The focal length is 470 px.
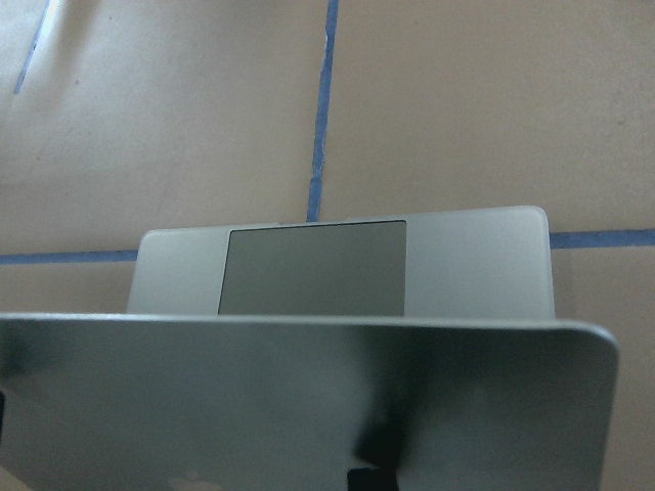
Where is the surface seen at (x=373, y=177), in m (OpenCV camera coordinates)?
(0.032, -0.049, 0.345)

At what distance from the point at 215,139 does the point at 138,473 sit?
0.30 meters

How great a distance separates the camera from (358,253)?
31.9 cm

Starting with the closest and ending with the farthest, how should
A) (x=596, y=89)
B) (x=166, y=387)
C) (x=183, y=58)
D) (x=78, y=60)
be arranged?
(x=166, y=387) → (x=596, y=89) → (x=183, y=58) → (x=78, y=60)

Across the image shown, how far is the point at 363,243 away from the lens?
320 mm

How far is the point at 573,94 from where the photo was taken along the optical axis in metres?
0.31

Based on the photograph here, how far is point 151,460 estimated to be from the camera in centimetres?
15.7

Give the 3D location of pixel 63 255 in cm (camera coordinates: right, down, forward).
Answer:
(-24.3, 1.0, 43.4)

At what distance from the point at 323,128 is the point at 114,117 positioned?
0.24 metres

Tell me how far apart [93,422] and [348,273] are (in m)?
0.19

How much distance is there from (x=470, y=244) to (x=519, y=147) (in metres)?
0.08

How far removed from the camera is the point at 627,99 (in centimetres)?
29.7

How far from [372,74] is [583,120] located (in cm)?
15.9

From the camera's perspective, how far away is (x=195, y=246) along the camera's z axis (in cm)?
37.1

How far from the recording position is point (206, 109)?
43.2 cm

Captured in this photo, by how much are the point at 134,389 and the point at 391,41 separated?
13.34 inches

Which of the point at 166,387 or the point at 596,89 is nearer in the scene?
the point at 166,387

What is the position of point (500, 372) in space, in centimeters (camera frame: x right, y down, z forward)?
(3.6, 2.7, 9.9)

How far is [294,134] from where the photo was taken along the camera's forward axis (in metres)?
0.39

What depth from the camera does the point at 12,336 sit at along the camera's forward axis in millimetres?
133

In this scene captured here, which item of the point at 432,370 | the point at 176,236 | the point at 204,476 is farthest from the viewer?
the point at 176,236

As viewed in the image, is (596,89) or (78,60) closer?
(596,89)

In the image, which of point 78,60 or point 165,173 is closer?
point 165,173
